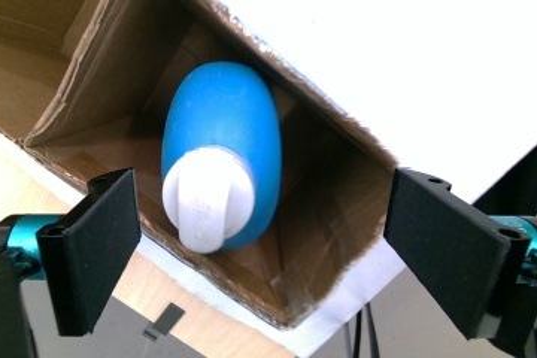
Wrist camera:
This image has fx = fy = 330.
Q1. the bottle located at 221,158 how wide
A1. 5.0 cm.

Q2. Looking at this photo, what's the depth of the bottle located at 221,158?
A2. 10.8 cm.

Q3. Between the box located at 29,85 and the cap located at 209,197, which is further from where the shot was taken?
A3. The box.

